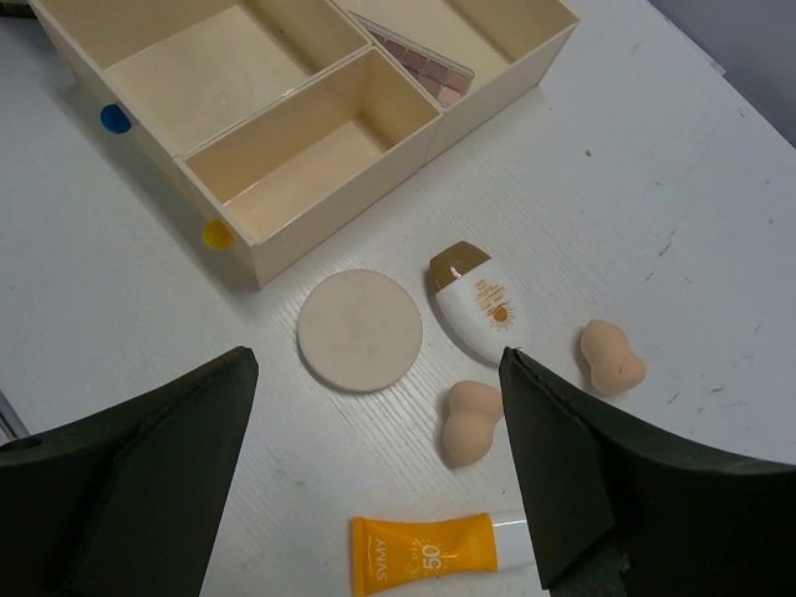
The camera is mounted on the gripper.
(1) A gripper heading camera-right to come level with the brown cap at column 460, row 258 halts here. Which error is this, overshot or stopped short?
Solution: stopped short
(2) Trimming the picture strip by strip from its top, does the orange tube survive longer than the brown cap at column 460, row 258?
Solution: yes
(3) Would shifting the gripper to the right, as the camera sees it, shrink its sideways misalignment with the brown cap at column 460, row 258?
Solution: yes
